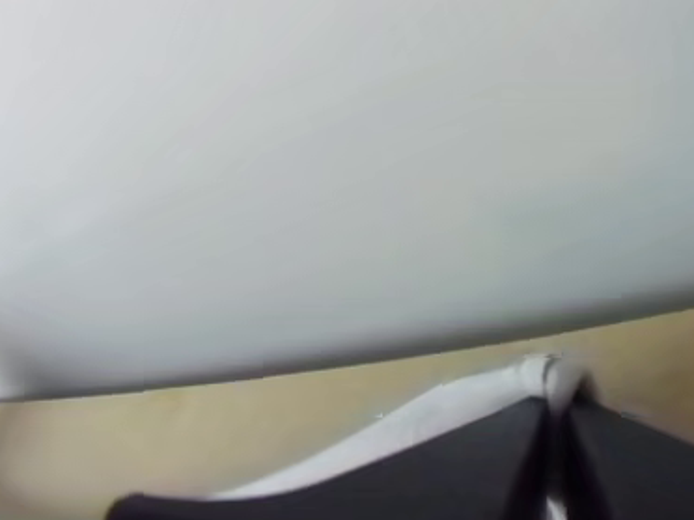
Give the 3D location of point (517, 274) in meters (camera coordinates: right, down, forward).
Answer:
(0.069, 0.006, 0.254)

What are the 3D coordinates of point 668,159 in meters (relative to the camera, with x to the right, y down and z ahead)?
(0.108, -0.035, 0.196)

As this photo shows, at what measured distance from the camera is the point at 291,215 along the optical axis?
0.270m

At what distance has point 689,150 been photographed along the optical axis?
191mm

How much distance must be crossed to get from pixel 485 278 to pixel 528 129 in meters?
0.075

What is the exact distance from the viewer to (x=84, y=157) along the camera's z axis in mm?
286

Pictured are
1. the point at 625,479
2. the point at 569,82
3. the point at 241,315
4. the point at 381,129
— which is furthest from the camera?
the point at 241,315

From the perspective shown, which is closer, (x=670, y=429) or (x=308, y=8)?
(x=670, y=429)

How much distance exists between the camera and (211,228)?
291 mm

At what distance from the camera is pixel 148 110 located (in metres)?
0.254

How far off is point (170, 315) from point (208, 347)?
0.028 meters

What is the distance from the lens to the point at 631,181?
8.18 inches

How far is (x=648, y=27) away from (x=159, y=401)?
0.306 m

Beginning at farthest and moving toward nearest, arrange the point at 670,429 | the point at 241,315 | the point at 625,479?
the point at 241,315 → the point at 670,429 → the point at 625,479

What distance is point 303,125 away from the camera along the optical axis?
23.6cm

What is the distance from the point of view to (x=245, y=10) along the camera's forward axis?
20.9 centimetres

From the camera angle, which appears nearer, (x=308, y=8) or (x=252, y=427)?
(x=308, y=8)

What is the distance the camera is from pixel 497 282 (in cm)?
26.1

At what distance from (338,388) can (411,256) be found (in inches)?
2.50

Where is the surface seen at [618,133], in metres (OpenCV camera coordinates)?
(0.088, -0.043, 0.196)

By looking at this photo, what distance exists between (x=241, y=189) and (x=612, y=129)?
0.151 metres

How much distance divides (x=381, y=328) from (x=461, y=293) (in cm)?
5.0

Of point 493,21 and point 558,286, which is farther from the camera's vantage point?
point 558,286
